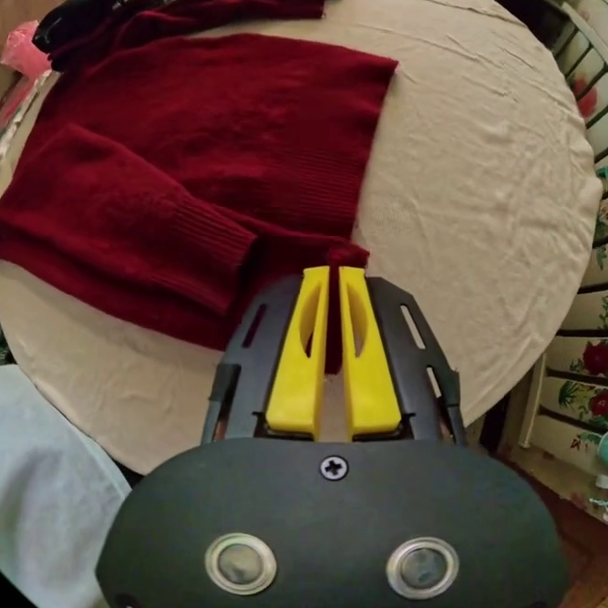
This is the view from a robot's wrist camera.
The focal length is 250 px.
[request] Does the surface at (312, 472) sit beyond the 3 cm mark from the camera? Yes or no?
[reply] yes
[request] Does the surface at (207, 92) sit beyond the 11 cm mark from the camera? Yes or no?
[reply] yes
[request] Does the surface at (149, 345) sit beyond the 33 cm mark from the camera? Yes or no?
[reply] no
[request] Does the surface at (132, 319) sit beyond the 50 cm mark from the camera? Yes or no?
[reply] no
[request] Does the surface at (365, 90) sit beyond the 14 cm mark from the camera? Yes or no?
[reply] yes
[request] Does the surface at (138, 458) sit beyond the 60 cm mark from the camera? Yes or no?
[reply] no
